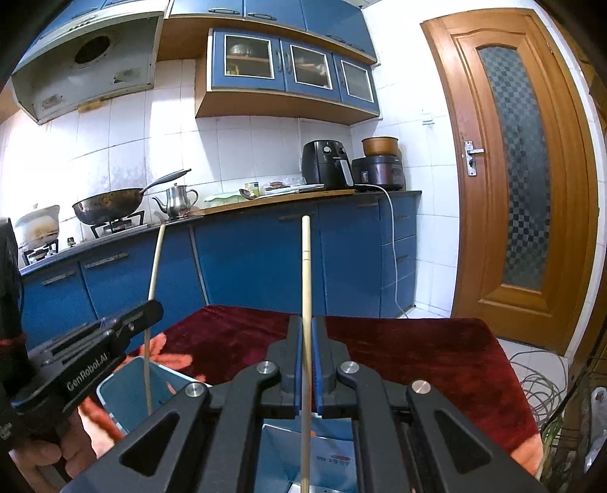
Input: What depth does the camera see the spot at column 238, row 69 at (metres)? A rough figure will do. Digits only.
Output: 0.74
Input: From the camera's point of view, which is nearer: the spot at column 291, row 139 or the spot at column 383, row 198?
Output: spot at column 383, row 198
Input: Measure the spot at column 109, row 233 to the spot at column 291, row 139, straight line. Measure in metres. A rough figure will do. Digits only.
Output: 1.12
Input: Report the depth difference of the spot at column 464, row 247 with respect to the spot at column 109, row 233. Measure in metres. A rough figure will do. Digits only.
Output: 0.41
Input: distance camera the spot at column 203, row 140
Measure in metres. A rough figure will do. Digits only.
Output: 1.01
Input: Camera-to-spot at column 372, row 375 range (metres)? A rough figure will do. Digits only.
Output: 0.07
